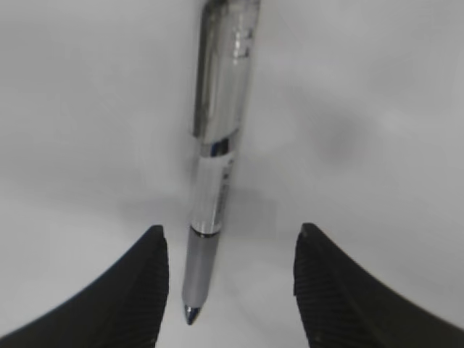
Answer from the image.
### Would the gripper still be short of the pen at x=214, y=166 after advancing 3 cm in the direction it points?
no

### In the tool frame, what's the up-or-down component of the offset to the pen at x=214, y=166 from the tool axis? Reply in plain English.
In the end effector frame, the vertical misalignment between the approach axis and the pen at x=214, y=166 is 1.9 cm up.

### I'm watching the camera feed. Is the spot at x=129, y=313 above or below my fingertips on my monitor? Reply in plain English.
In the shot, the spot at x=129, y=313 is below the fingertips.

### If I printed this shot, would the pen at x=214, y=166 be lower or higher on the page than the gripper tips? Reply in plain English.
In the shot, the pen at x=214, y=166 appears higher than the gripper tips.

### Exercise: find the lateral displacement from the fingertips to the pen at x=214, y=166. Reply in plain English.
Relative to the jaws, the side-to-side position of the pen at x=214, y=166 is 0.5 cm to the left.

